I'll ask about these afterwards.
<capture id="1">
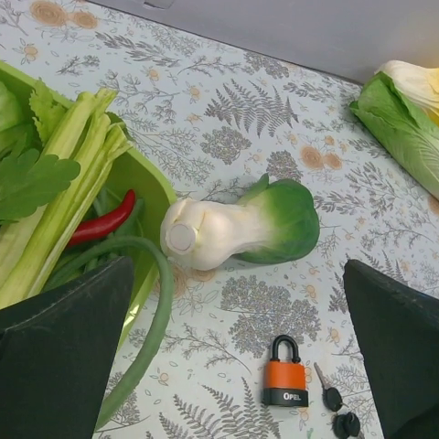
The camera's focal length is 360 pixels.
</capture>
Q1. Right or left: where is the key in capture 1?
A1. right

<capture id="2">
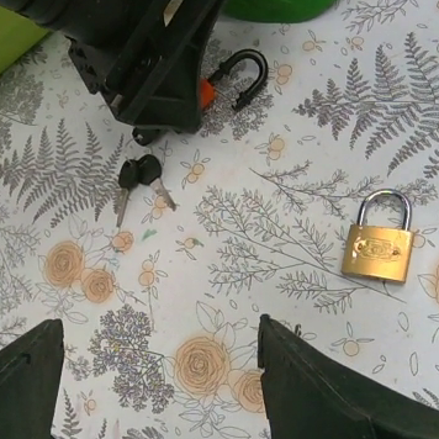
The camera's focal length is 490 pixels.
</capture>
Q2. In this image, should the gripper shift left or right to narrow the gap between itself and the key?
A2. left

